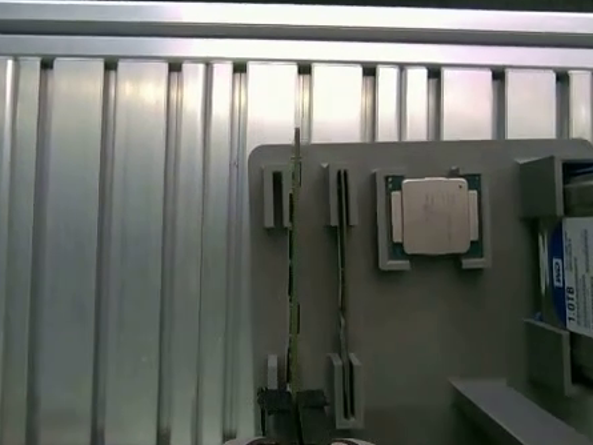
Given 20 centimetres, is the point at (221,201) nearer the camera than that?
No

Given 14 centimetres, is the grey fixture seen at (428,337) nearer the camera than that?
No

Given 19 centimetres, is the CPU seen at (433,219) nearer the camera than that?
No

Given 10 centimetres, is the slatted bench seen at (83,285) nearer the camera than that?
No

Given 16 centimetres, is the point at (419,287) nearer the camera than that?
No

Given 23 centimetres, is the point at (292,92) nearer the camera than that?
No

